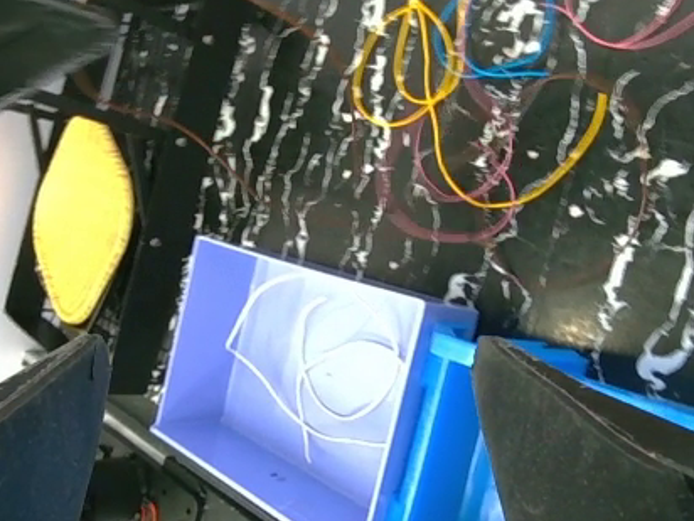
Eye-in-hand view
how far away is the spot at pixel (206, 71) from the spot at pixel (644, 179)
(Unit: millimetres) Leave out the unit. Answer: 381
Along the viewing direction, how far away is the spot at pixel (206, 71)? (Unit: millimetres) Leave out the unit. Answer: 593
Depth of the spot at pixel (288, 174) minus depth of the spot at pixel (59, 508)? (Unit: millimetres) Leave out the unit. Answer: 463
